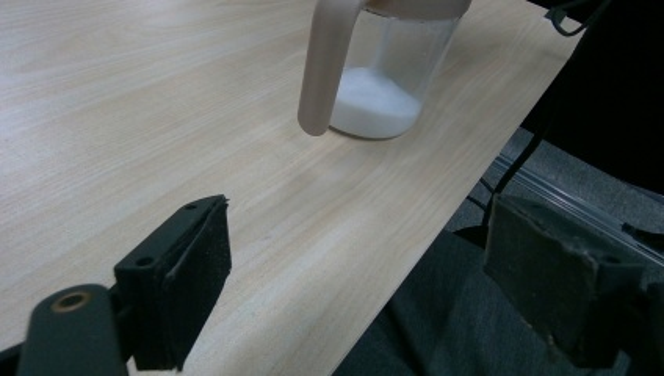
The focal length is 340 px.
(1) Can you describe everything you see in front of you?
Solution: A clear container with a beige handle and something white in the bottom stands on a light wood-grain table. My two dark gripper fingers are open at the lower left and right. Past the table's edge there is a dark grey floor with some black cables.
(2) depth from camera for the jug seen at (x=384, y=86)
(in cm) Number only.
Solution: 18.2
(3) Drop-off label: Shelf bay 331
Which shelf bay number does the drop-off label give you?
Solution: The label gives shelf bay 331.
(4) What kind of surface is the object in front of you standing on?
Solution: It is standing on a light-coloured table with a wood-grain finish.
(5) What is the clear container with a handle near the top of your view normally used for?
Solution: It is normally used for holding and pouring or dispensing its contents.
